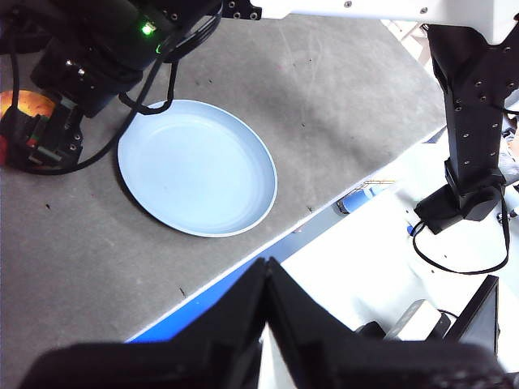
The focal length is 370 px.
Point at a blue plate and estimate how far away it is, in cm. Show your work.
Position in the image: (196, 167)
Opposite edges: (131, 123), (265, 216)
Span in the image = √((265 - 131)² + (216 - 123)²) = 163 px
Real span ≈ 19.2 cm
Depth = focal length · real span / span in the image = 370 · 19.2 / 163 = 43.6 cm
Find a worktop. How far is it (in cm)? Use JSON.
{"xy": [340, 73], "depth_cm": 72.5}
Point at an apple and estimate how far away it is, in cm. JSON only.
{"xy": [23, 106], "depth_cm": 34.4}
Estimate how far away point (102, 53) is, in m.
0.295
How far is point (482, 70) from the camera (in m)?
0.367
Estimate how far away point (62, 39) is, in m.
0.290
